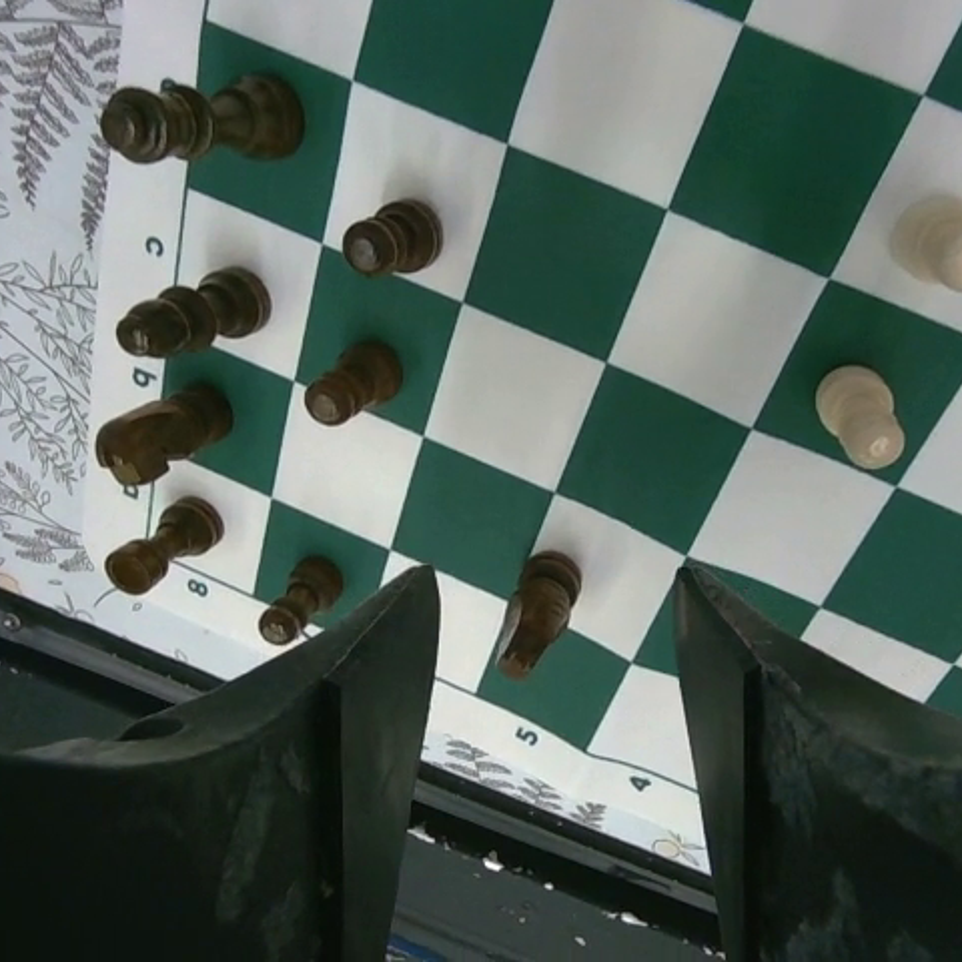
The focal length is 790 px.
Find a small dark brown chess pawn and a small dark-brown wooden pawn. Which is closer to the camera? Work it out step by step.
Small dark brown chess pawn: pixel (187, 530), depth ≈ 22.1 cm
Small dark-brown wooden pawn: pixel (365, 379), depth ≈ 18.5 cm
Comparison: 18.5 < 22.1
Closer: small dark-brown wooden pawn
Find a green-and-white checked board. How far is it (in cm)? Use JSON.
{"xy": [668, 185], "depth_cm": 16.6}
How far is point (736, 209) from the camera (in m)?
0.165
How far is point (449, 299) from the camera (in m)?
0.187
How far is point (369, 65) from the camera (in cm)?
16.9
